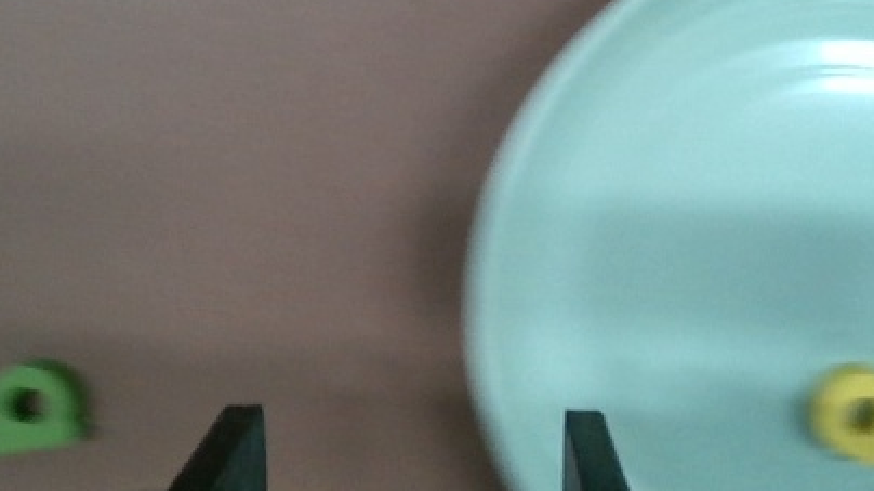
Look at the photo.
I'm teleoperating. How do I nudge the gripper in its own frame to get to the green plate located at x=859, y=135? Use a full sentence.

The end effector reaches the green plate with its fingertips after moving 115 mm right, 56 mm up and 65 mm forward.

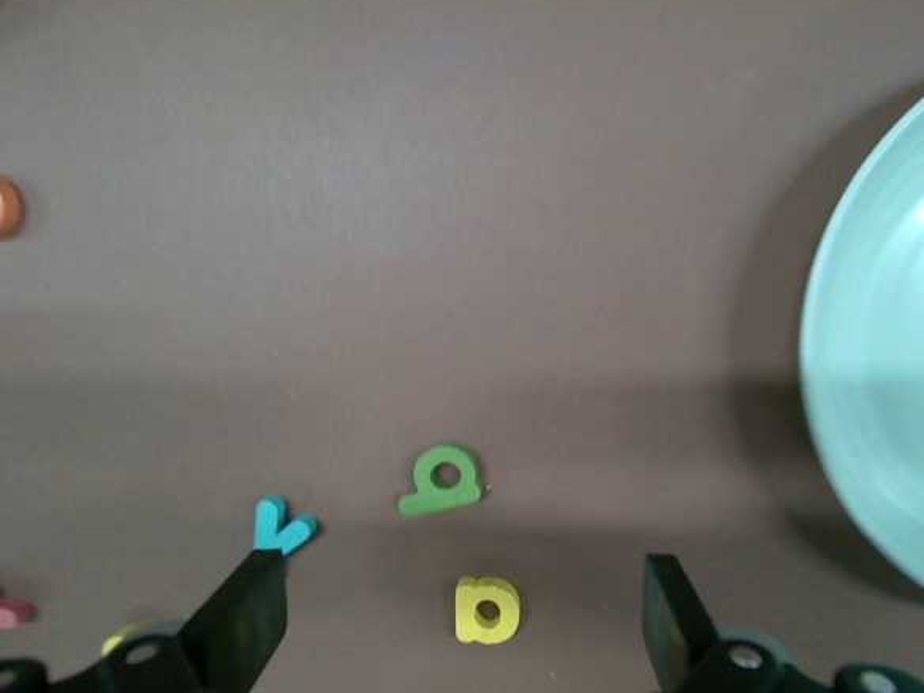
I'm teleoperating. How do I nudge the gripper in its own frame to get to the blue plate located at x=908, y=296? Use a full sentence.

The end effector reaches the blue plate with its fingertips after moving 149 mm right, 71 mm up and 53 mm forward.

